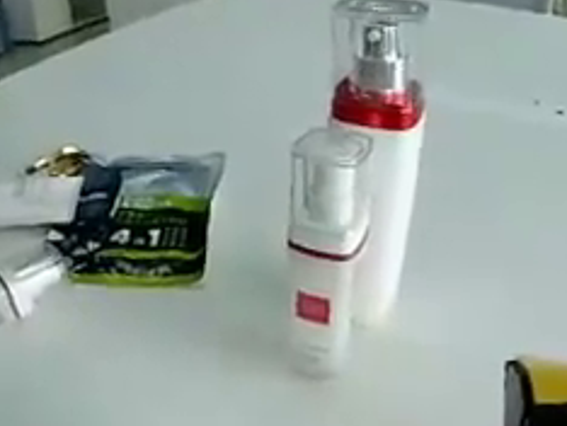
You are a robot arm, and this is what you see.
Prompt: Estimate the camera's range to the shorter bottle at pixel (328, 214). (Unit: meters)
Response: Somewhere near 0.184 meters.

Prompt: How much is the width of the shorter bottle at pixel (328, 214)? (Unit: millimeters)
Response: 28 millimeters or so.

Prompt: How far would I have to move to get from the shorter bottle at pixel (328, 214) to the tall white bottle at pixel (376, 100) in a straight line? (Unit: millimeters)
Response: Somewhere around 53 millimeters.

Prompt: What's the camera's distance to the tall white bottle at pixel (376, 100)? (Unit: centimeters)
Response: Somewhere near 20.1 centimeters.

